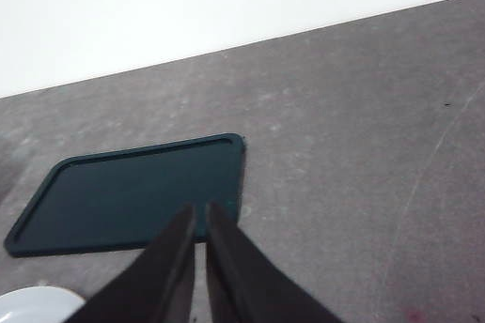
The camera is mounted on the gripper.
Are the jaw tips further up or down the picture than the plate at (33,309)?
The jaw tips are further up in the picture.
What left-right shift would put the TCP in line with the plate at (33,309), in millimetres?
148mm to the left or so.
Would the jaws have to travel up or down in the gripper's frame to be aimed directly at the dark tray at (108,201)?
For pointing at the dark tray at (108,201), the required vertical shift in the gripper's own frame is down.
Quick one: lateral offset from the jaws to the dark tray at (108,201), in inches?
4.1in to the left to line up with the dark tray at (108,201).
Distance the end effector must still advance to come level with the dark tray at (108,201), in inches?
12.5in along the approach axis.
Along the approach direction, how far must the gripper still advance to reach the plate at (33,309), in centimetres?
18.9cm ahead.
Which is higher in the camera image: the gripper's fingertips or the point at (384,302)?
The gripper's fingertips are higher in the camera image.
